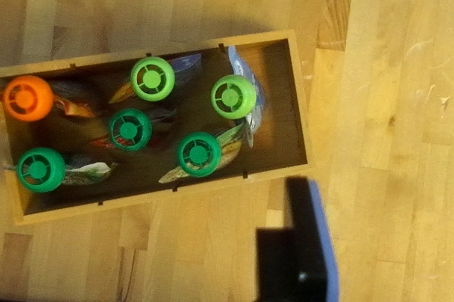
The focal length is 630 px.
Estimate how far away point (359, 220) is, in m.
0.619
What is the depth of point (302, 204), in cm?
13.1
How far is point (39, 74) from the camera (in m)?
0.519
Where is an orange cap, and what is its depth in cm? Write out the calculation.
Pixel: (28, 97)
Opposite edges: (6, 87), (51, 109)
Span in pixels = sqrt((51 - 6)^2 + (109 - 87)^2) = 50 px
True span: about 3.5 cm
Depth = focal length * true span / span in pixels = 630 * 3.5 / 50 = 44.1 cm
